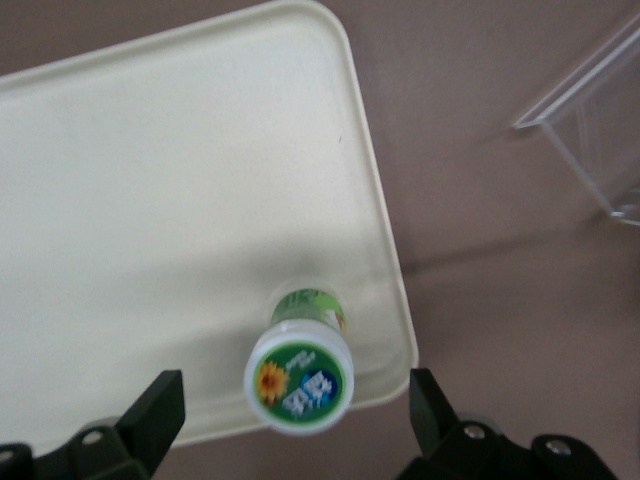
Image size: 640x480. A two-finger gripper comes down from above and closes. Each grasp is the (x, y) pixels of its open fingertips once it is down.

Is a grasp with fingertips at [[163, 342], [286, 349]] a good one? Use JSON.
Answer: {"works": false, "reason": "finger_hits_object"}

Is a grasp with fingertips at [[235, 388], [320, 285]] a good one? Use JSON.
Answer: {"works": true}

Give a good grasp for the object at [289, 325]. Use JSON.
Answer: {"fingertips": [[235, 348], [369, 367]]}

